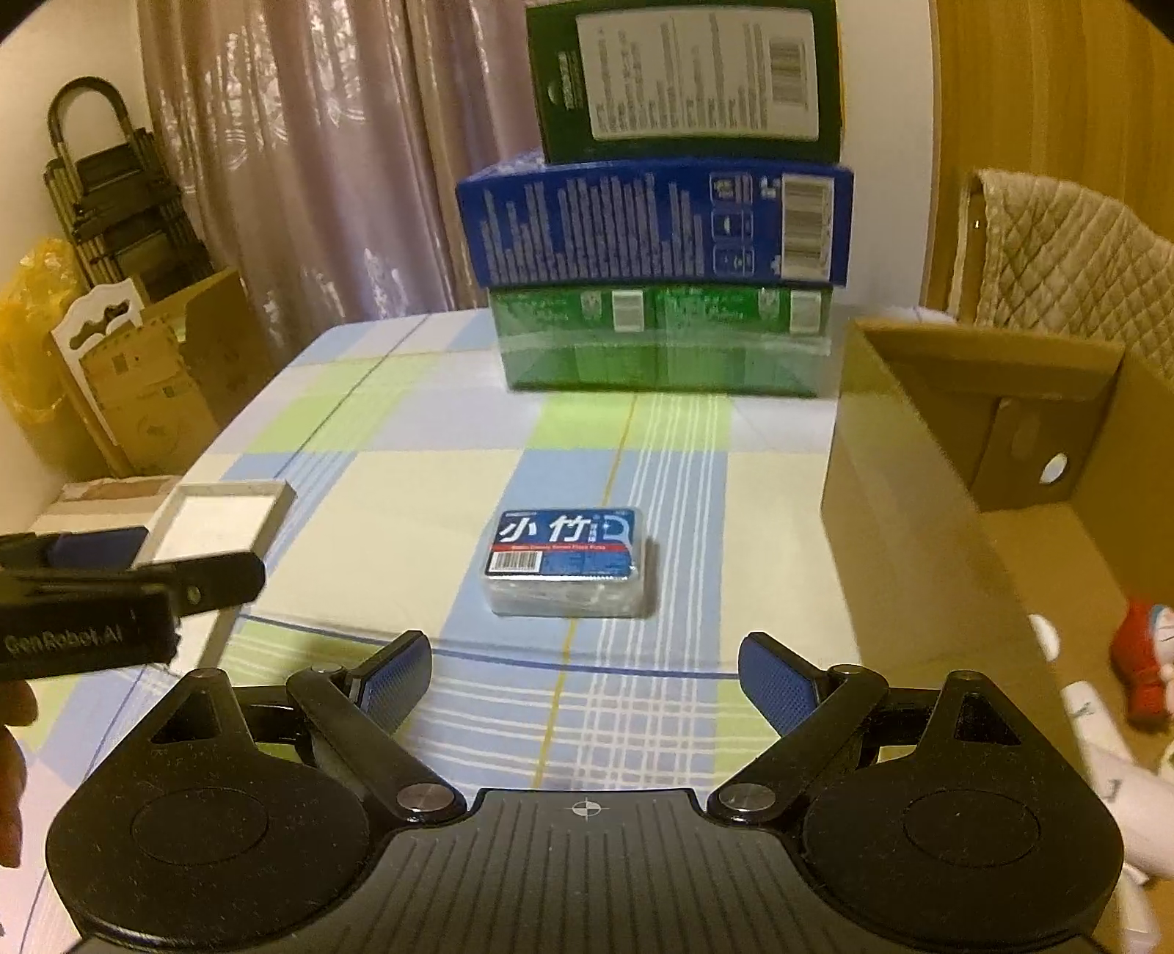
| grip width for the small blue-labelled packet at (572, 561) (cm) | 8.0 |
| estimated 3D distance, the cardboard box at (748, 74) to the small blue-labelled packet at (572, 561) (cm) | 31.8 |
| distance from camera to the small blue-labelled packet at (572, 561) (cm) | 27.2 |
